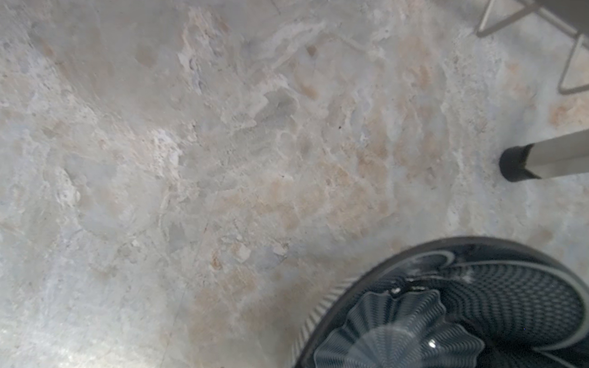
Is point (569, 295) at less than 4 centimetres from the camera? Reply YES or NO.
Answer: NO
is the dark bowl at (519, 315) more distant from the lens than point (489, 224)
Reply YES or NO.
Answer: NO
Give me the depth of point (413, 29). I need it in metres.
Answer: 0.16 metres
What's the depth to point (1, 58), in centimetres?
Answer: 11 centimetres
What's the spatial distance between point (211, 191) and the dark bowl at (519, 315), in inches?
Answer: 5 inches
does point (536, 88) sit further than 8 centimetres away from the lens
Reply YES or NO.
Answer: YES
